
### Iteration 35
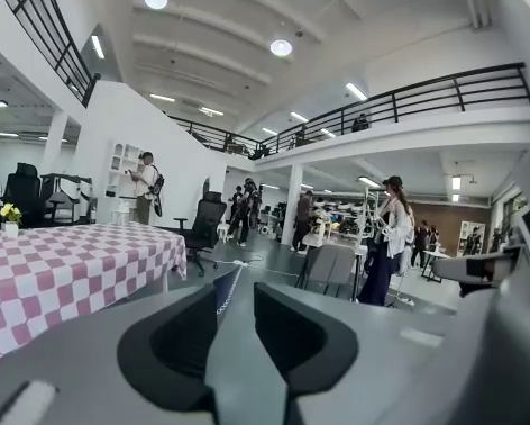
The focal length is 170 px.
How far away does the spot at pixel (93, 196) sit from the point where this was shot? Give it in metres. 2.15 m

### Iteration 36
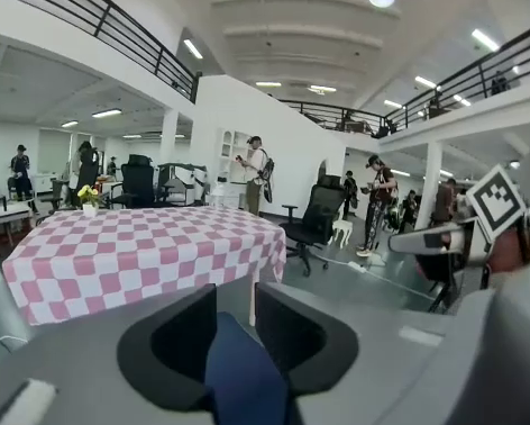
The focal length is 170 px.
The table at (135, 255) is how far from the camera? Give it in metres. 0.42 m
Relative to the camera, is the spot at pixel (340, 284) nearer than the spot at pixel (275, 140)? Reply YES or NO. YES
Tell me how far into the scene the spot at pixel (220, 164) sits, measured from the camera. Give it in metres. 3.14 m
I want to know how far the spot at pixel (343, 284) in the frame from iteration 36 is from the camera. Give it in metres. 1.68 m
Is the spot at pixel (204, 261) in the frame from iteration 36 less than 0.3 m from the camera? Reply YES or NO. NO
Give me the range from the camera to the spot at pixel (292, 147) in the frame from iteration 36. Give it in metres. 3.31 m
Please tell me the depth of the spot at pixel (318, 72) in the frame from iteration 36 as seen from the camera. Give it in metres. 4.21 m
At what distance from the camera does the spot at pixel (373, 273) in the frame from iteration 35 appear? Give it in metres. 1.67 m
